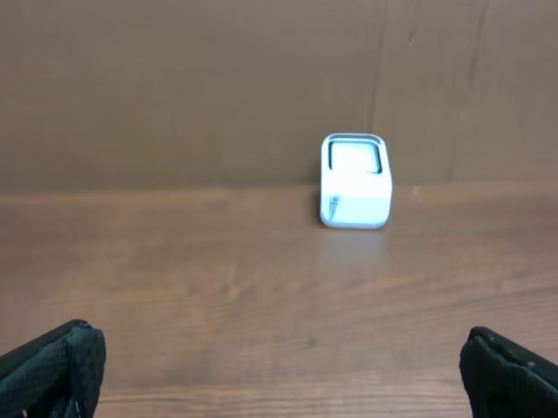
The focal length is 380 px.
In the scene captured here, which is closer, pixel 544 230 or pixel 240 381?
pixel 240 381

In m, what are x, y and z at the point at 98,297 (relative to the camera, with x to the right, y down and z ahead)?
(-0.181, 0.089, 0.375)

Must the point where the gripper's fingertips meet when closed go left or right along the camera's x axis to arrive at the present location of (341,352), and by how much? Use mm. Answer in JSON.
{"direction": "right", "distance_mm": 53}

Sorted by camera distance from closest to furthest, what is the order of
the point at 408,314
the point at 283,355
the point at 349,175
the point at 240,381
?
the point at 240,381 → the point at 283,355 → the point at 408,314 → the point at 349,175

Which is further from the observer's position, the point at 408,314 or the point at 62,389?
the point at 408,314

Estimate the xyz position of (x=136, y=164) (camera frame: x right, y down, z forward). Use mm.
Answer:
(-227, -71, 601)

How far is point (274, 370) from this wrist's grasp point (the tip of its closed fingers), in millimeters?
225

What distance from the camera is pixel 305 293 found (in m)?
0.382

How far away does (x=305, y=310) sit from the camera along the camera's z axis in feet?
1.180

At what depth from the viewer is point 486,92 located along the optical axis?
573 millimetres

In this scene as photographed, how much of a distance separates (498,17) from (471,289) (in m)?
0.395

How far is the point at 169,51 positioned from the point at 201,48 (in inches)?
1.80

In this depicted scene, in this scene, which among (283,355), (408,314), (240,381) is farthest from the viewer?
(408,314)

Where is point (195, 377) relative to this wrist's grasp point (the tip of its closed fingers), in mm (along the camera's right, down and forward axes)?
(-64, 98, 199)

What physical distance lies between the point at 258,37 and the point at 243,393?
447 mm

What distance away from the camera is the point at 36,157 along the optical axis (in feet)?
1.939

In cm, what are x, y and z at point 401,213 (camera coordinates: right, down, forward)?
(17.4, 0.6, 53.6)

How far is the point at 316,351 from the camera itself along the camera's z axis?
317 mm

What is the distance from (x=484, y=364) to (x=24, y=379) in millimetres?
96

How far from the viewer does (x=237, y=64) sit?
538mm

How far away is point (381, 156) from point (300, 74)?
0.551 ft

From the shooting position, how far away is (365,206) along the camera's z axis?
1.569ft

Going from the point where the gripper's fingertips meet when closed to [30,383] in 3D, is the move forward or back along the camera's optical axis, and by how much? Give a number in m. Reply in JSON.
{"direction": "back", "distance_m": 0.024}

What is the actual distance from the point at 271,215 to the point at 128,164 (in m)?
0.253

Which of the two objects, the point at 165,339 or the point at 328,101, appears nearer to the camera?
the point at 165,339

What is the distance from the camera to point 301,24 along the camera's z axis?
1.698ft

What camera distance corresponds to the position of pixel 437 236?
0.478 metres
